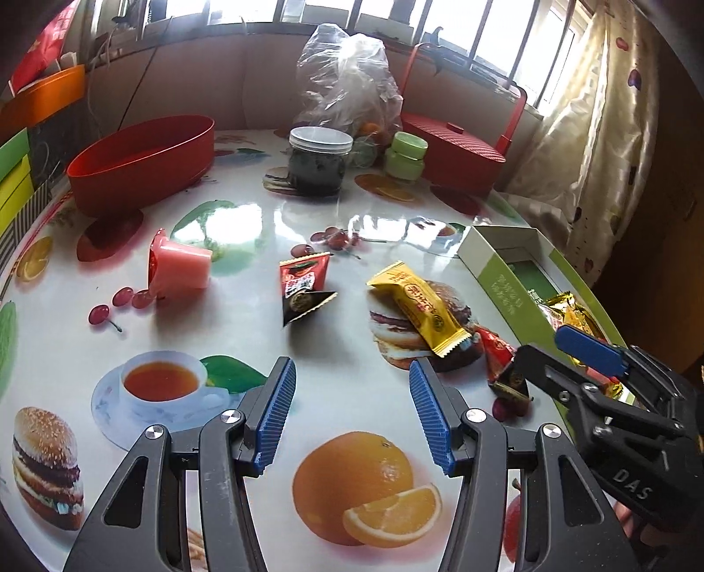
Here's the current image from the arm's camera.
**Of the red oval tub located at (141,163) and the pink jelly cup located at (181,266), which lies nearer to the camera?**
The pink jelly cup.

**Of the red-and-black triangular packet located at (304,286) and the dark-filled jar located at (319,163), which lies nearer to the camera?**
The red-and-black triangular packet.

**Of the yellow packet located at (423,308) and the green jar located at (407,156), which lies nearer to the camera?**
The yellow packet.

**Of the red lidded basket located at (453,145) and pixel (293,247), which lies nearer to the camera?**
Pixel (293,247).

